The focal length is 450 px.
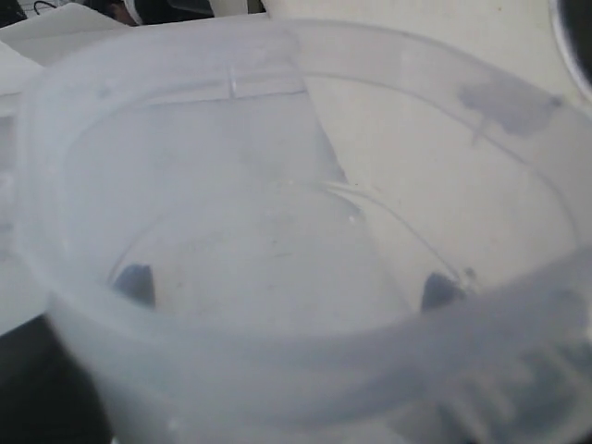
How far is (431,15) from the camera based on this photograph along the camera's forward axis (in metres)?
0.292

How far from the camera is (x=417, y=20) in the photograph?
309 mm
